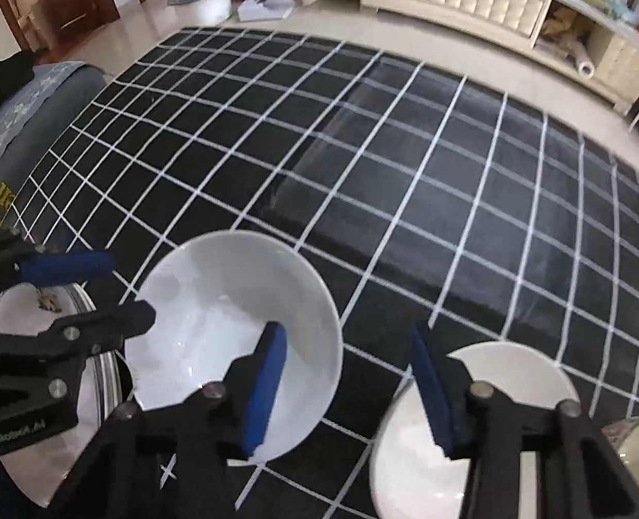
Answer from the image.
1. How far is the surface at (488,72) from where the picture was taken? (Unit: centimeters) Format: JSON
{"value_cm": 90.0}
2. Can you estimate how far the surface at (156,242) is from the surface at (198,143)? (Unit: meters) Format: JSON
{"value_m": 0.098}
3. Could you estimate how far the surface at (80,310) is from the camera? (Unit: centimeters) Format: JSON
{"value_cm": 15.4}
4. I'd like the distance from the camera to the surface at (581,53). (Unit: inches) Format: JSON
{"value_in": 30.9}
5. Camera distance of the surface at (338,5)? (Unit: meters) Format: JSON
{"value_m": 1.162}
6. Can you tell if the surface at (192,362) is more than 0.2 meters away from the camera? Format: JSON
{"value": false}
